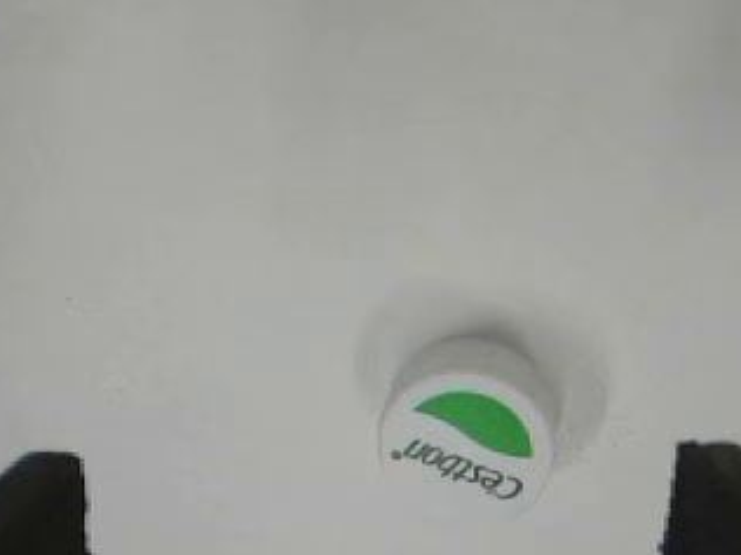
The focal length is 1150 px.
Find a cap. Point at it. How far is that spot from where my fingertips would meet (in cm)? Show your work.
Where the fingertips would meet: pixel (379, 531), depth: about 12.1 cm
Cap: pixel (463, 429), depth: about 18.8 cm
Ahead = object depth - fingertip depth = 18.8 - 12.1 = 6.7 cm
Right of the fingertips: about 1.3 cm
Down from the fingertips: about -0.3 cm
Straight-line distance = sqrt(ahead^2 + right^2 + down^2) = sqrt(6.7^2 + 1.3^2 + (-0.3)^2) = 6.8 cm
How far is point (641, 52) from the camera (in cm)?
16.7
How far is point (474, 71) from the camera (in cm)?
17.2
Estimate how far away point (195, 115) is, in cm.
18.5
